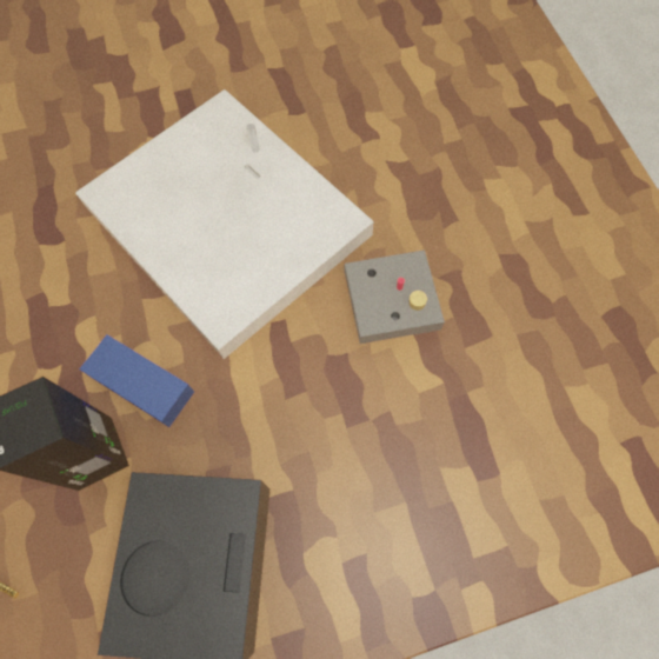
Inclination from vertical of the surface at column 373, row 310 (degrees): 90
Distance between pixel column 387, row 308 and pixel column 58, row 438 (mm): 267
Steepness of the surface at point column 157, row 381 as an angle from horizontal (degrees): 0
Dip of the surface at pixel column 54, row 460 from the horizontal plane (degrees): 90
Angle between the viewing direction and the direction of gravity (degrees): 22
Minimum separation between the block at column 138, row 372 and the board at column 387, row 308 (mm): 145
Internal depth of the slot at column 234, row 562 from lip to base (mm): 6
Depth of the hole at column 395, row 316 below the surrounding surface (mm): 12
